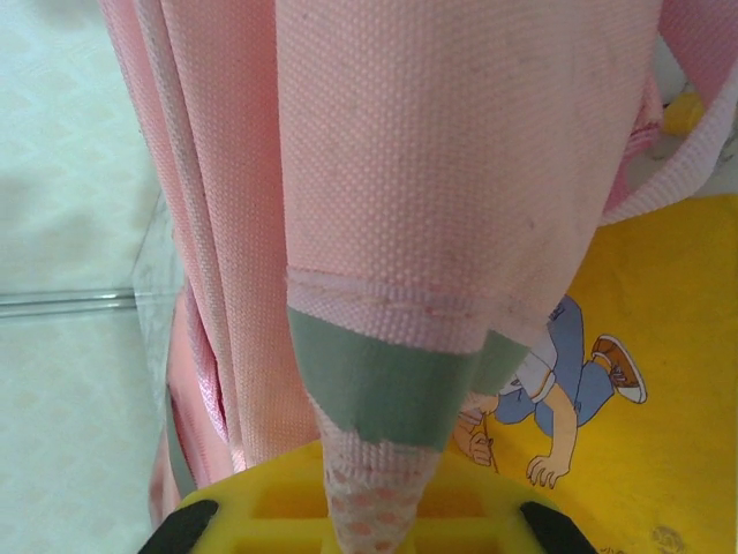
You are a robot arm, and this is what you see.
how much further back is point column 145, row 209 compared to point column 569, row 491
Use a full sentence.
The depth of point column 145, row 209 exceeds that of point column 569, row 491 by 17.9 inches.

distance camera point column 560, row 431
Use a full sentence.
The distance between the lens and point column 560, row 431 is 6.6 inches.

As seen in the photo, which lies farther from the camera: point column 42, row 135 or point column 715, row 238? Use a full sentence.
Of the two, point column 42, row 135 and point column 715, row 238, the farther is point column 42, row 135.

I'd like the distance from the camera to point column 96, row 515. Use a full sentence.
In this image, the depth of point column 96, row 515 is roughly 24.7 inches.

